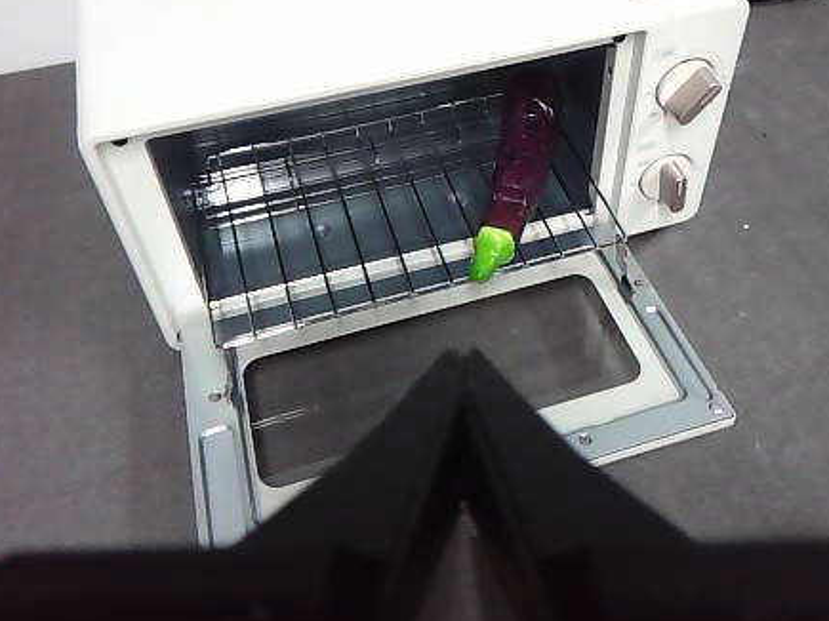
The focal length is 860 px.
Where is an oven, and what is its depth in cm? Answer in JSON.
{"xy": [300, 65], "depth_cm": 44.0}
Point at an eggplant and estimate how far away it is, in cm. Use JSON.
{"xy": [532, 94], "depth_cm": 54.2}
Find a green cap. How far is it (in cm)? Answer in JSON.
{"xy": [494, 242], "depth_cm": 49.4}
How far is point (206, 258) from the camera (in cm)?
57.5
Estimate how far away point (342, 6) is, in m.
0.477
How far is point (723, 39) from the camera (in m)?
0.487
